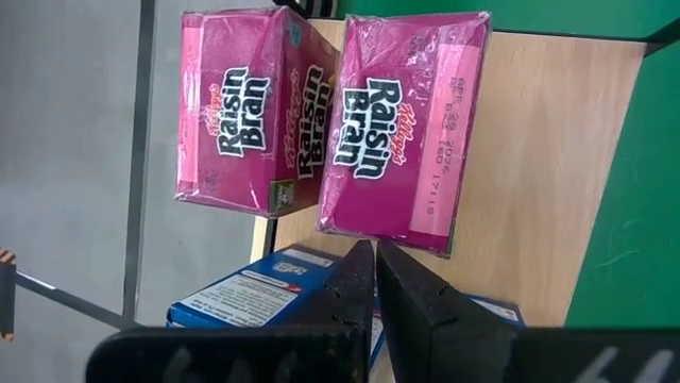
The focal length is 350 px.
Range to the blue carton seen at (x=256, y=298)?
About 16.0 cm
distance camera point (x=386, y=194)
About 11.1 cm
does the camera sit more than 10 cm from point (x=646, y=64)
Yes
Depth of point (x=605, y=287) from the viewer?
About 23.1 cm
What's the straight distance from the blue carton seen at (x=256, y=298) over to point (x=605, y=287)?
About 23.0 cm
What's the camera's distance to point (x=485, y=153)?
About 20.7 cm
